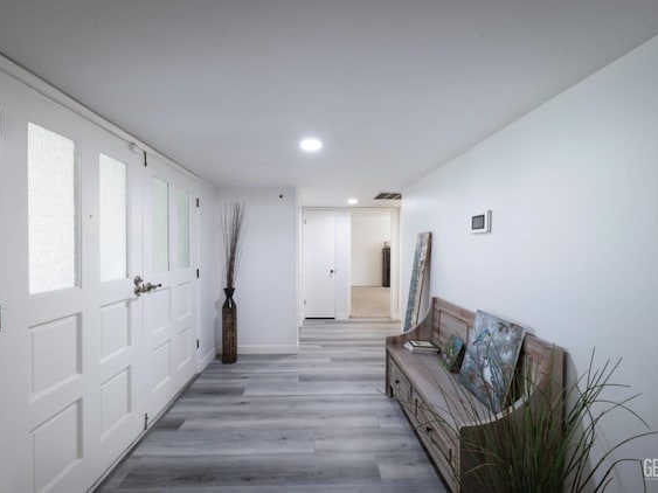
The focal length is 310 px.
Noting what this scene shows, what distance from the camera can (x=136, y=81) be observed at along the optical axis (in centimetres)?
142

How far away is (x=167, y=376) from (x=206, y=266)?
4.45 ft

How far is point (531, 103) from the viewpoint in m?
1.71

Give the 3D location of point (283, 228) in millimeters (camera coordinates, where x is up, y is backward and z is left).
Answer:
(237, -4113, 611)

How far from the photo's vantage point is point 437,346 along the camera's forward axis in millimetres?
2859

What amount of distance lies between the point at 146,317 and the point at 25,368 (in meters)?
1.01

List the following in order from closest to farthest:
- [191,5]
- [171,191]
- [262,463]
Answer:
[191,5]
[262,463]
[171,191]

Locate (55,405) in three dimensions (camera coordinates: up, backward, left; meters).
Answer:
(-0.79, -1.50, 1.36)

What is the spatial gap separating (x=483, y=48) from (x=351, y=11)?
56 centimetres

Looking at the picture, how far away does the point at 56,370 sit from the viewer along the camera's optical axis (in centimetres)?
152

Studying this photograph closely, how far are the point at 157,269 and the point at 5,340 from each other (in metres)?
1.34

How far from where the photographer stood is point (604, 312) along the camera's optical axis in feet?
4.49

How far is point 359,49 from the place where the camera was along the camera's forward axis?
1214mm

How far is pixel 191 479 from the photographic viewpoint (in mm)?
1888

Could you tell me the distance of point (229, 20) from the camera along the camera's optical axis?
3.43 feet

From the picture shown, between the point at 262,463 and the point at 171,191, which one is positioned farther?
the point at 171,191

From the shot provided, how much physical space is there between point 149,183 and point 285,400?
87.0 inches

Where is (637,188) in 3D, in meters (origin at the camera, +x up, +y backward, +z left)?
(0.22, -1.25, -1.16)

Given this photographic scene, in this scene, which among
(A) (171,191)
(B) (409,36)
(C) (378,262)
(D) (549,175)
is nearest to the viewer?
(B) (409,36)

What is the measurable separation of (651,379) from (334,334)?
165 inches

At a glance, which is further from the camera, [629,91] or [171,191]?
[171,191]

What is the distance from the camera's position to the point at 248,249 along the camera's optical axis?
13.4 feet

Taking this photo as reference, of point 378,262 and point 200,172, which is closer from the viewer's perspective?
point 200,172
